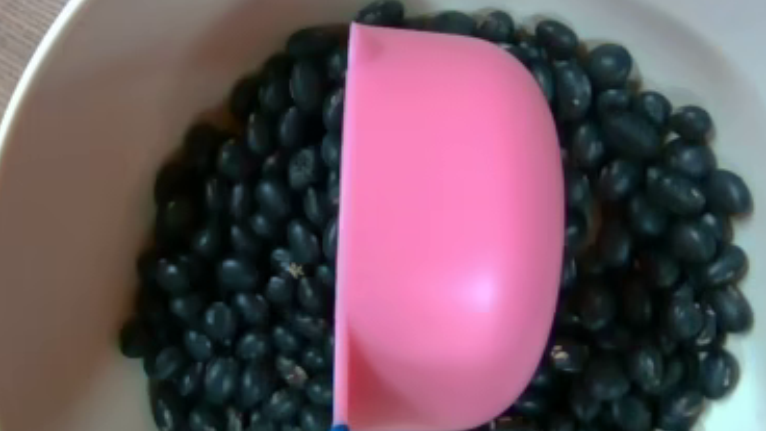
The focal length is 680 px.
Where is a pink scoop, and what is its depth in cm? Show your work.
Position in the image: (450, 217)
Edge pixels: (341, 229), (561, 239)
Apparent size = sqrt((561 - 341)**2 + (239 - 229)**2) = 220 px
Real size ~ 3.7 cm
Distance = focal length * real size / apparent size = 680 * 3.7 / 220 = 11.4 cm
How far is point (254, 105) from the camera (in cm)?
15.9
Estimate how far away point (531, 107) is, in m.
0.115
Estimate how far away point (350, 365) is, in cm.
10.6
